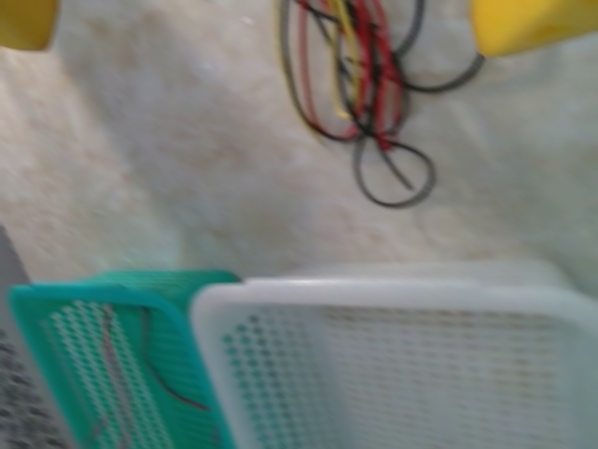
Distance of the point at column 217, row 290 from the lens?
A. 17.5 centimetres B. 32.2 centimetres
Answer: B.
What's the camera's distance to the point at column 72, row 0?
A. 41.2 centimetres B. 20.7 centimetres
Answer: A.
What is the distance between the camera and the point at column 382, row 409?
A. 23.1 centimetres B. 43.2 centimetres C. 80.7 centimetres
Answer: B.
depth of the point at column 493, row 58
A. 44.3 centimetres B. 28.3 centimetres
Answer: B.
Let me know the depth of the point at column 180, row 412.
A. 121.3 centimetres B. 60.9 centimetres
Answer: B.
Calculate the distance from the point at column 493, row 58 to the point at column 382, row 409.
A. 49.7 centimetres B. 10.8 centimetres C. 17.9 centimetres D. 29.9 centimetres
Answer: D.
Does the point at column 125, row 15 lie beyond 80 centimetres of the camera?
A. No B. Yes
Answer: A.
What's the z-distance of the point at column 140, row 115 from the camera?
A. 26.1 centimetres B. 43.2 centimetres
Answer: B.
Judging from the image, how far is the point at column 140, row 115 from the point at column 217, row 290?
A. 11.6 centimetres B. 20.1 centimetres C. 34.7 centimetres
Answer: B.
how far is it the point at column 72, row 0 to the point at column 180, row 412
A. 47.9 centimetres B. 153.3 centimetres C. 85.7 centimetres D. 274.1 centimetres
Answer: A.
